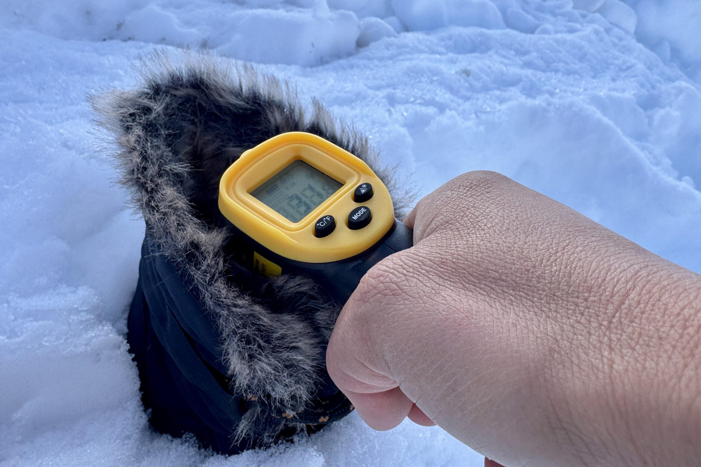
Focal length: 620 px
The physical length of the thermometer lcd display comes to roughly 3 cm.
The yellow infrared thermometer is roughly 5 cm across.
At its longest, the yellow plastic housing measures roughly 6 cm.
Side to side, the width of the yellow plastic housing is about 4 cm.
